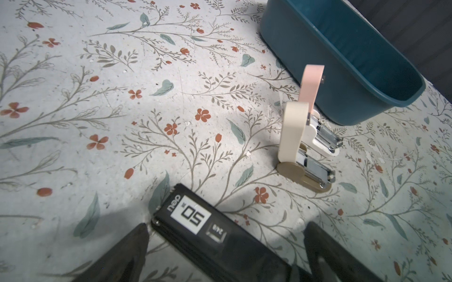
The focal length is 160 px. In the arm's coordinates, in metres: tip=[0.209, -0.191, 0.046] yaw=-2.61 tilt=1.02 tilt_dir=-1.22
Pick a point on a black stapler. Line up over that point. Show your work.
Black stapler: pixel (215, 240)
Going straight down, the gripper lands at: (225, 232)
Offset right in the picture ≈ -0.007 m
Offset up in the picture ≈ -0.004 m
Picture right, in the arm's axes = (cos(yaw), sin(yaw)) = (cos(-2.61), sin(-2.61)) = (-0.862, -0.507)
Picture up, in the arm's axes = (-sin(yaw), cos(yaw)) = (0.507, -0.862)
Move = offset right * picture right + offset up * picture up = -0.007 * (-0.862, -0.507) + (-0.004) * (0.507, -0.862) = (0.004, 0.007) m
Goal = tip + move = (0.209, -0.191) + (0.004, 0.007) = (0.213, -0.184) m
Distance to move = sqrt(0.004^2 + 0.007^2) = 0.008 m
Already lined up (within 0.02 m)? 0.008 < 0.02, so yes
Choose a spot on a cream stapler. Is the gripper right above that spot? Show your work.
Cream stapler: pixel (292, 131)
Going straight down, the gripper lands at: (225, 232)
Offset right in the picture ≈ 0.045 m
Offset up in the picture ≈ 0.061 m
Picture right, in the arm's axes = (cos(yaw), sin(yaw)) = (cos(-2.61), sin(-2.61)) = (-0.862, -0.507)
Picture up, in the arm's axes = (-sin(yaw), cos(yaw)) = (0.507, -0.862)
Move = offset right * picture right + offset up * picture up = 0.045 * (-0.862, -0.507) + 0.061 * (0.507, -0.862) = (-0.008, -0.075) m
Goal = tip + move = (0.209, -0.191) + (-0.008, -0.075) = (0.201, -0.266) m
Distance to move = sqrt((-0.008)^2 + (-0.075)^2) = 0.075 m
Lined up (within 0.02 m)? 0.075 >= 0.02, so no
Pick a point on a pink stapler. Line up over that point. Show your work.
Pink stapler: pixel (311, 83)
Going straight down, the gripper lands at: (225, 232)
Offset right in the picture ≈ 0.074 m
Offset up in the picture ≈ 0.113 m
Picture right, in the arm's axes = (cos(yaw), sin(yaw)) = (cos(-2.61), sin(-2.61)) = (-0.862, -0.507)
Picture up, in the arm's axes = (-sin(yaw), cos(yaw)) = (0.507, -0.862)
Move = offset right * picture right + offset up * picture up = 0.074 * (-0.862, -0.507) + 0.113 * (0.507, -0.862) = (-0.006, -0.135) m
Goal = tip + move = (0.209, -0.191) + (-0.006, -0.135) = (0.203, -0.326) m
Distance to move = sqrt((-0.006)^2 + (-0.135)^2) = 0.135 m
Already lined up (within 0.02 m)? 0.135 >= 0.02, so no
